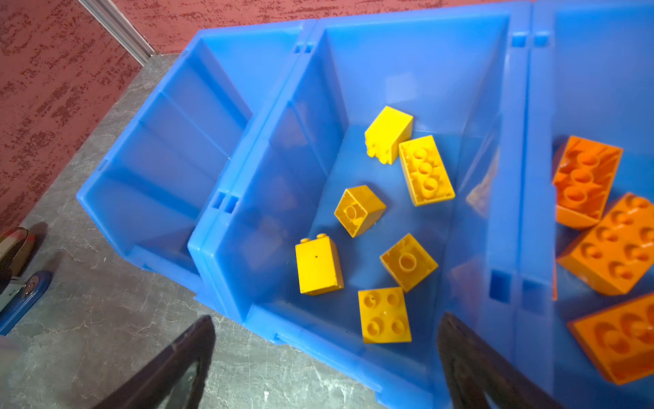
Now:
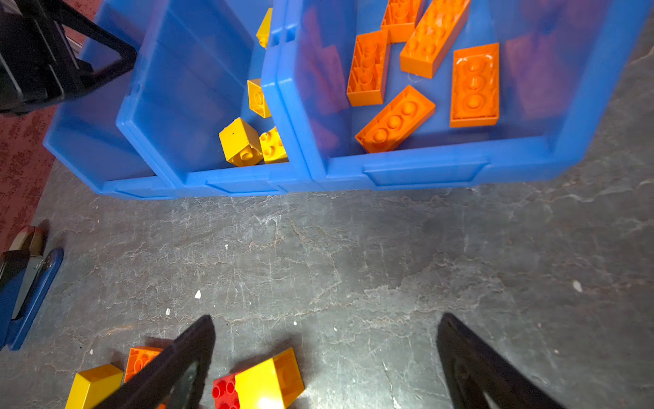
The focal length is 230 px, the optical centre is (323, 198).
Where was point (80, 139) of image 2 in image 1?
[121, 191]
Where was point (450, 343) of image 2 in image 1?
on the gripper
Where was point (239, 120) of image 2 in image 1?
[326, 237]
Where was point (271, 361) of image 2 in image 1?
out of view
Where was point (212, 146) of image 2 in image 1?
[283, 258]
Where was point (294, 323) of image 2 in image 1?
out of view
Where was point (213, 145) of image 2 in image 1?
[285, 255]
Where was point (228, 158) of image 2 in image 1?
[303, 291]
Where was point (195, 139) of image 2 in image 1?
[270, 254]
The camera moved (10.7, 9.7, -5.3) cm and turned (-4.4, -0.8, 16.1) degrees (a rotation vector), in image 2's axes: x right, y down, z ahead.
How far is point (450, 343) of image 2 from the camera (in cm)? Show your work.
In image 1: it moves with the camera, so can't triangulate
Depth ~ 8.5 cm
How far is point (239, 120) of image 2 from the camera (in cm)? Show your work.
In image 1: (326, 237)
Lens distortion: small
Without the rotation = (326, 237) rotated by (4.4, 0.8, -16.1) degrees = (337, 216)
Shift in x = 337 - 239 = 98 px
Pixels from centre = 337 - 323 = 14 px
Depth = (focal length * move right - pixels from centre * move ahead) / shift = (230 * 10.7 - 14 * (-5.3)) / 98 = (2461 - (-74.2)) / 98 = 2535.2 / 98 = 25.9 cm
